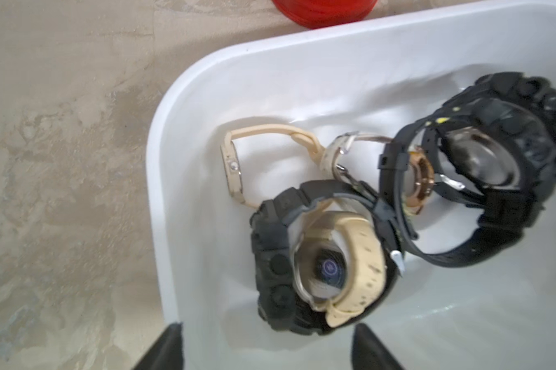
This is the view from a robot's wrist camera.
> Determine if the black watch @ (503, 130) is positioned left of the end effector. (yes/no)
no
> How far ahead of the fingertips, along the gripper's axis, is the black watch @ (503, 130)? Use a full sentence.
In the pointing direction, the distance still to close between the jaws and the black watch @ (503, 130) is 6.5 cm.
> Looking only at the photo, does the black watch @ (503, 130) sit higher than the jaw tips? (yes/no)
Yes.
